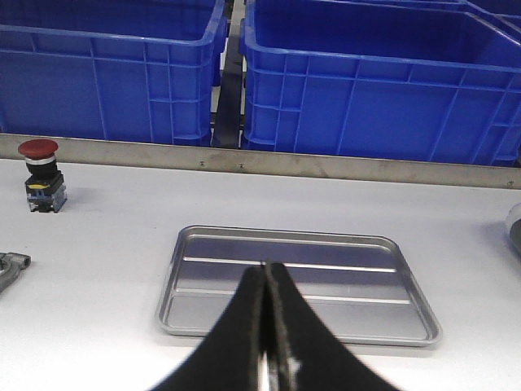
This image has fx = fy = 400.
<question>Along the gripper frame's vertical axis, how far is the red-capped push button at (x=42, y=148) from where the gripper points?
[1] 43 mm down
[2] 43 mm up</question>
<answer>[1] 43 mm down</answer>
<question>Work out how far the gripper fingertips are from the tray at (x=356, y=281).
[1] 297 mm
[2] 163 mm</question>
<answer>[1] 297 mm</answer>
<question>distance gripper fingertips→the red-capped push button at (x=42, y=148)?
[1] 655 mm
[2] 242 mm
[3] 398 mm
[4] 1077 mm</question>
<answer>[3] 398 mm</answer>
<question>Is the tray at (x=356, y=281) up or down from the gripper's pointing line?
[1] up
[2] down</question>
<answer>[2] down</answer>
